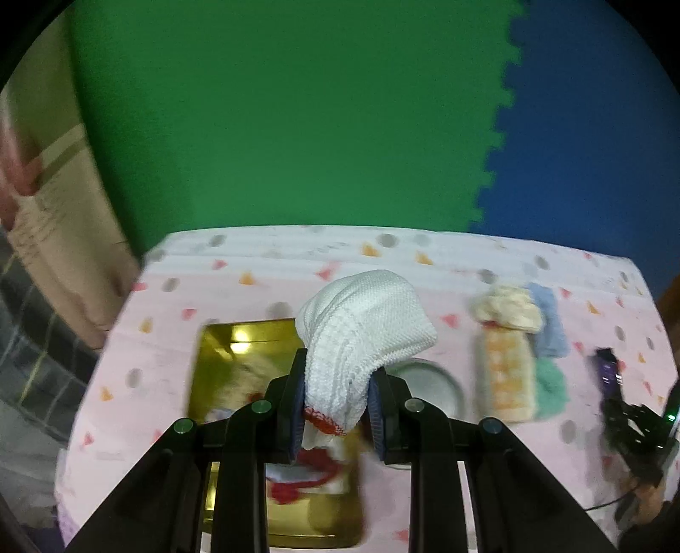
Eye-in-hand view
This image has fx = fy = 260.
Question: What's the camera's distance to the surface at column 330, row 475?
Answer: 15.7 cm

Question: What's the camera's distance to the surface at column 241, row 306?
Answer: 35.7 cm

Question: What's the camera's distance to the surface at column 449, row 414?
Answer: 21.0 cm

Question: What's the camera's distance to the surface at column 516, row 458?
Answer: 4.9 cm

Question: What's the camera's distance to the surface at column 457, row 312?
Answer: 32.7 cm

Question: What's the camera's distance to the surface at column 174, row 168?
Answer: 39.2 cm

